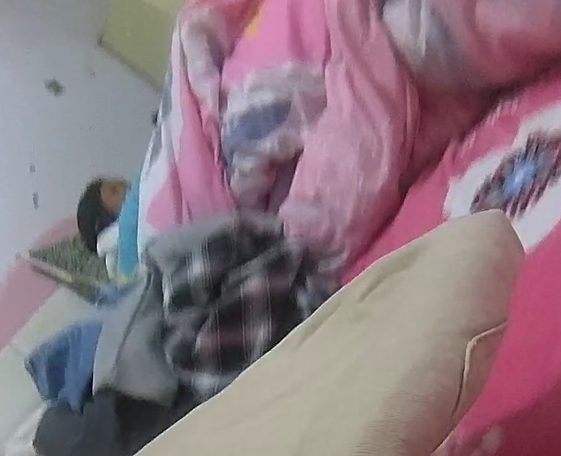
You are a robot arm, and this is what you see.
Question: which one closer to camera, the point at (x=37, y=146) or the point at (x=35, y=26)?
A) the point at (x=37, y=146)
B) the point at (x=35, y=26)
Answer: A

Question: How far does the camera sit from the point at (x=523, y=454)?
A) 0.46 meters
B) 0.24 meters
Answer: B

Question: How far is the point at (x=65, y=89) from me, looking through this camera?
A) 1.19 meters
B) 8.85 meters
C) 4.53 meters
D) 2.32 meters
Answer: D

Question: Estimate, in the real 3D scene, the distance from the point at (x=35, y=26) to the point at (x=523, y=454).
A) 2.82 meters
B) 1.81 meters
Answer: A

